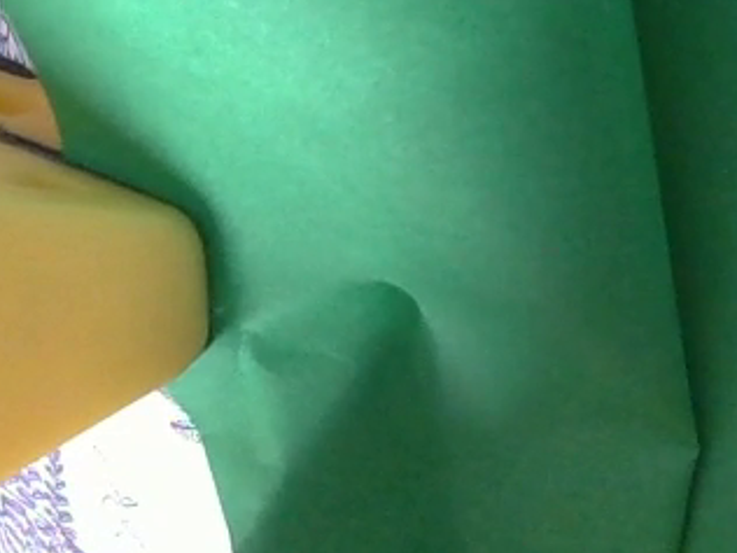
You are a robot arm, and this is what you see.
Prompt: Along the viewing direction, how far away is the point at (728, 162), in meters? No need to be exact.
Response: 0.07

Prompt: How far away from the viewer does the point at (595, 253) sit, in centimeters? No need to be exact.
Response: 7

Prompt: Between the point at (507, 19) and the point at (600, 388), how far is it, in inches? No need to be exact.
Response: 1

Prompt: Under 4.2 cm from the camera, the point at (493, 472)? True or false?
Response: false

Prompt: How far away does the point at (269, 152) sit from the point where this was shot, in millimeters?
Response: 75

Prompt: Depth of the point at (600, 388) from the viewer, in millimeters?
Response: 72

